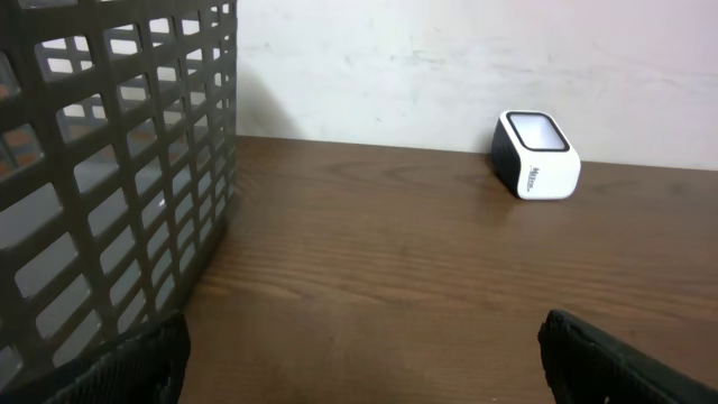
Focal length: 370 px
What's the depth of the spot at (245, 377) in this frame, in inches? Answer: 9.9 in
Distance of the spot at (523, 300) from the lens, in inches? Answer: 13.2 in
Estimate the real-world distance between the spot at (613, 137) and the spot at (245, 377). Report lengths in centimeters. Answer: 64.6 cm
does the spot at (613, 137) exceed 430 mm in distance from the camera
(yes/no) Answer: yes
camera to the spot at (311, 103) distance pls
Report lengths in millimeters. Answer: 575 mm
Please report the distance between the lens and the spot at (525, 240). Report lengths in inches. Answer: 16.3 in
